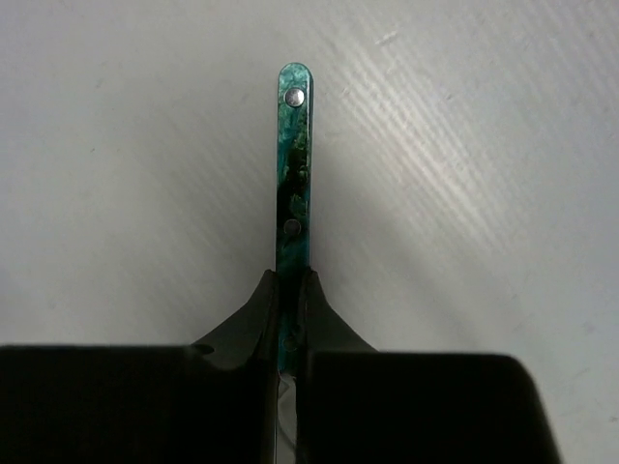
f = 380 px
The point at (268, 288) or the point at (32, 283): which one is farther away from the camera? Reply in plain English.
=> The point at (32, 283) lies farther out.
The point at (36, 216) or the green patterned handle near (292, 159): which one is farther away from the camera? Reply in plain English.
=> The point at (36, 216) lies farther out.
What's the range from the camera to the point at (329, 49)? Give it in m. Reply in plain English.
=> Approximately 0.134 m.
